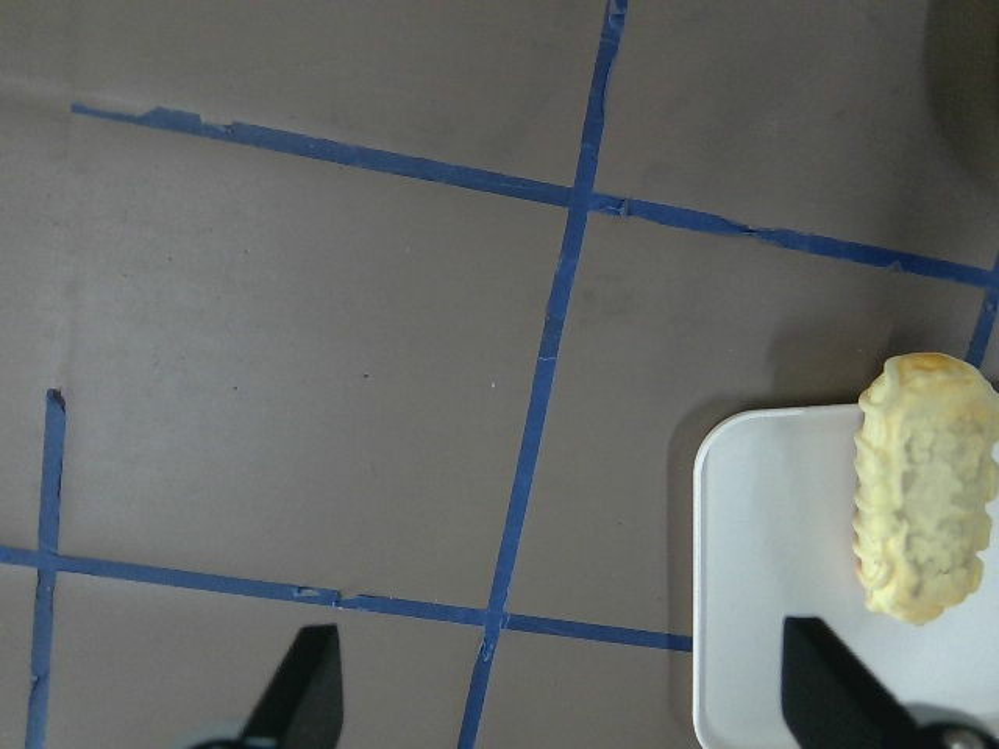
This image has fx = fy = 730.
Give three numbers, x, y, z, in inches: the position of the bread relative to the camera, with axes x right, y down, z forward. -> [8.2, 1.2, 14.0]
